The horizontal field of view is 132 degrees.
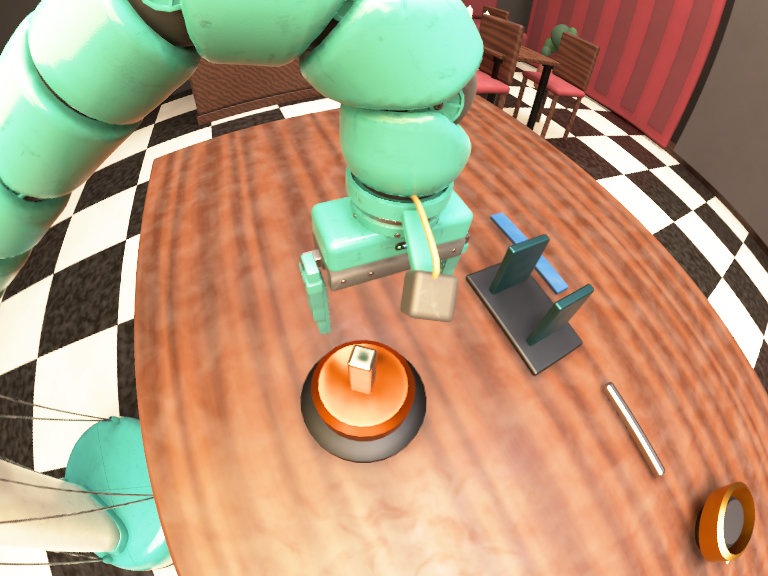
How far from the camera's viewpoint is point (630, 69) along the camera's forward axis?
2.756m

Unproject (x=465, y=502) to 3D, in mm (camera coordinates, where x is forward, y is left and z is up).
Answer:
(290, -85, -223)

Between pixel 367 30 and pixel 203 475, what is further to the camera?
pixel 203 475

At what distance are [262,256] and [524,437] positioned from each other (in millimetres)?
431

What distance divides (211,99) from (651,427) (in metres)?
3.214

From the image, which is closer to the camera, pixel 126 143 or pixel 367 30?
pixel 367 30

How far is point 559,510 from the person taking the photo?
0.278 metres

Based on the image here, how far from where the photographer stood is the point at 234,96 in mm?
2344

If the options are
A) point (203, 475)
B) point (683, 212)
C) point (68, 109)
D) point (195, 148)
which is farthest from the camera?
point (683, 212)

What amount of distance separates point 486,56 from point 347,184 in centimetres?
237.5

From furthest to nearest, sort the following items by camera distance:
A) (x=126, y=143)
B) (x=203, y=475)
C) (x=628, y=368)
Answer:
(x=126, y=143) > (x=628, y=368) > (x=203, y=475)

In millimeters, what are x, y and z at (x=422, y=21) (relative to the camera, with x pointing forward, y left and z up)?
(95, -14, 98)

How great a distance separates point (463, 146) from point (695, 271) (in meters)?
2.644

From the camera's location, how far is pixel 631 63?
2.696 metres

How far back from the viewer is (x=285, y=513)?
0.275 m

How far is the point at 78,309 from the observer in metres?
1.243

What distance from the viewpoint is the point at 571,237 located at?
0.540 metres

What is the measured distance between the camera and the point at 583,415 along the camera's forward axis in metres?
0.346

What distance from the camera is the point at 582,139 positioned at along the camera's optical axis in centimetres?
260.0

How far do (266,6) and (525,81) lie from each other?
2.981 metres

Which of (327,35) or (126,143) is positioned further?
(126,143)

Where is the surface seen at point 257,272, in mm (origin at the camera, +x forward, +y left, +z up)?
(457, 182, 22)

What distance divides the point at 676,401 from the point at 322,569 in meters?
0.527
